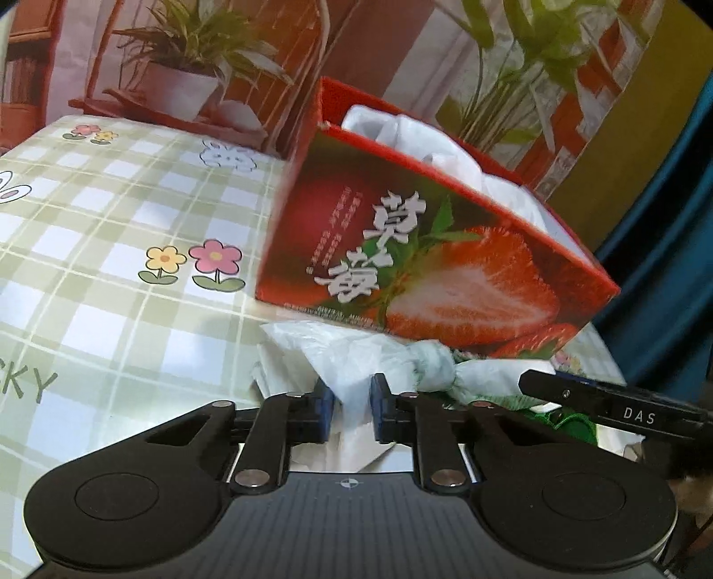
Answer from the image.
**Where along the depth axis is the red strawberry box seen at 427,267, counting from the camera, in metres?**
Around 0.202 m.

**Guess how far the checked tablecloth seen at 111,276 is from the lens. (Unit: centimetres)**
Maybe 17.3 cm.

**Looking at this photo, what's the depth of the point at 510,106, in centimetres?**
About 44.0 cm from the camera.

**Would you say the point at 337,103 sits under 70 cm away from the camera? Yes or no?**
yes

